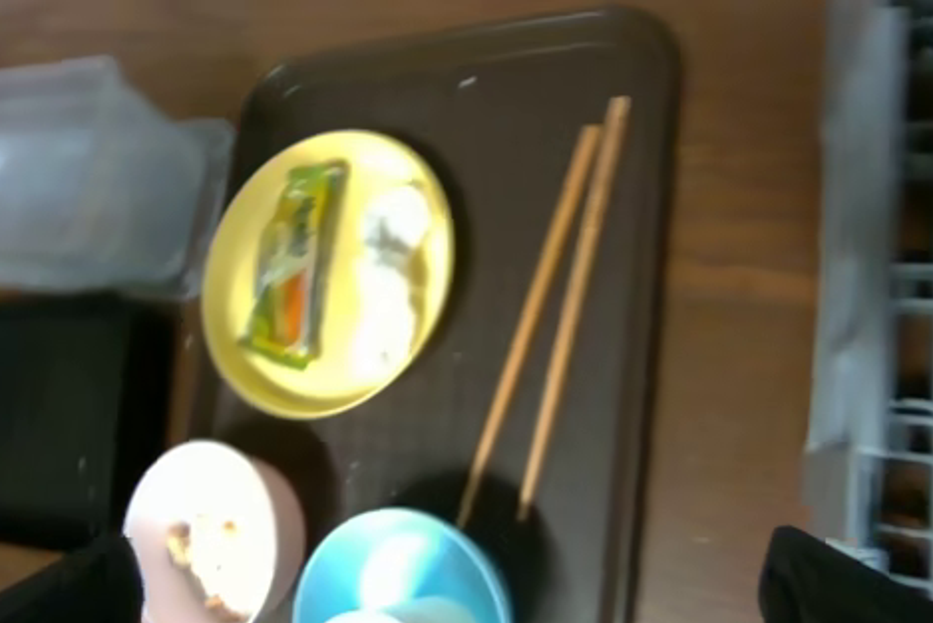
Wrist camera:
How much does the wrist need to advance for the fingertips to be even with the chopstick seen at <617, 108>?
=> Approximately 30.7 cm
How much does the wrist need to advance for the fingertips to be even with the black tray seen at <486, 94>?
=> Approximately 35.3 cm
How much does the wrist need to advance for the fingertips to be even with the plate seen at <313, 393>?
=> Approximately 28.9 cm
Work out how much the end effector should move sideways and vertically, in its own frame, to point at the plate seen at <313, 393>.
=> 8.1 cm left, 12.3 cm down
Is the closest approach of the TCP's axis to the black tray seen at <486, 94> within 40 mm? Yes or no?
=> No
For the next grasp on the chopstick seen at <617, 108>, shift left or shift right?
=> Right
